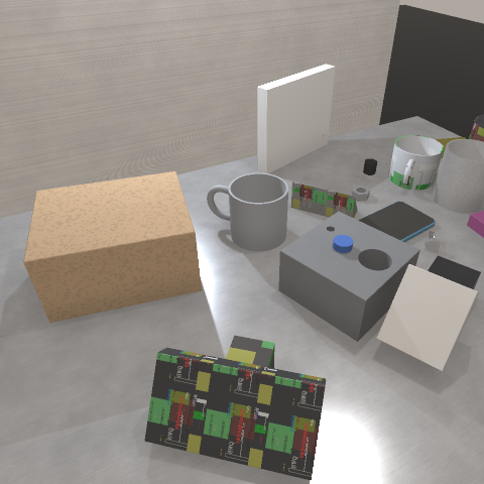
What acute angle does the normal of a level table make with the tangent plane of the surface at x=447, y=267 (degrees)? 90 degrees
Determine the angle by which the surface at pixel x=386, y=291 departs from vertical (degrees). 0 degrees
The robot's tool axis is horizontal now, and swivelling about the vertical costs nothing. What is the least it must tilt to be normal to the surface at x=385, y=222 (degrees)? 90 degrees
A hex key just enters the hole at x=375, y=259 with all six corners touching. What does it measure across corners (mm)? 38 millimetres
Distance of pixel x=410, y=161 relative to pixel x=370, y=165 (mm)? 87 millimetres
